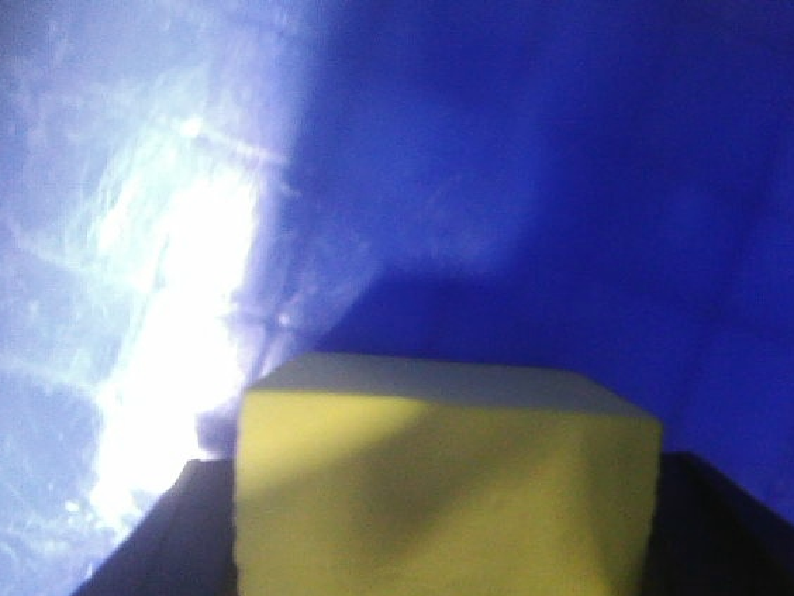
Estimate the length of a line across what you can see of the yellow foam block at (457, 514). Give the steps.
Physical span: about 5.1 cm
Edges: (237, 514), (651, 514)
Apparent span = 651 - 237 = 414 px
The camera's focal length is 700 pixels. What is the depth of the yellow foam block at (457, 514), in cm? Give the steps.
Depth = focal length * physical span / apparent span = 700 * 5.1 / 414 = 8.6 cm
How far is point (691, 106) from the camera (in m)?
0.123
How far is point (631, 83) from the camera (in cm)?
12.2
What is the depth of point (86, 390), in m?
0.119
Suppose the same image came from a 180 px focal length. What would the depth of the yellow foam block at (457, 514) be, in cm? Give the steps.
Depth = focal length * physical span / apparent span = 180 * 5.1 / 414 = 2.2 cm
